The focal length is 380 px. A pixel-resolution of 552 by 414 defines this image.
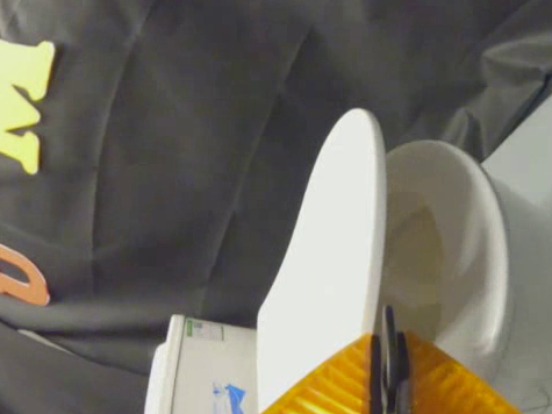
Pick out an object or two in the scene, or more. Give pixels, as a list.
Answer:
- raised toilet lid [330,252]

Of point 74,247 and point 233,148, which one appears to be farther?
point 74,247

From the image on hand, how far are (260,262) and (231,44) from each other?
728 mm

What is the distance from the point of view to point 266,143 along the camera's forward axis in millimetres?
963

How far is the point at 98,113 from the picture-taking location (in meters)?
0.874

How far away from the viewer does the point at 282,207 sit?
3.506 feet

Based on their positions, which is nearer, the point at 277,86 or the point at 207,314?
the point at 277,86

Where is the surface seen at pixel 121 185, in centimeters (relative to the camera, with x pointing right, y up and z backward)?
(-44.6, 6.1, -99.4)

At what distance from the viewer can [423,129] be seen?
94.4 centimetres

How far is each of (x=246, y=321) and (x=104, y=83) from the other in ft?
3.316

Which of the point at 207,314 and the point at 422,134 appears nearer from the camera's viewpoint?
the point at 422,134

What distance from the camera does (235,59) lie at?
842mm

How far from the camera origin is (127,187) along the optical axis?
1000 mm

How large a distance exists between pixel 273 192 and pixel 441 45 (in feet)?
2.054

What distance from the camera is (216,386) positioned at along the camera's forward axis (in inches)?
19.84

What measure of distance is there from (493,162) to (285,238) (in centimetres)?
64.8

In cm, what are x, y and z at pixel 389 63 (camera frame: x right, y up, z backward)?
(26.5, 41.1, -83.7)

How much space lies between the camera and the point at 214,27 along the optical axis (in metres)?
0.794
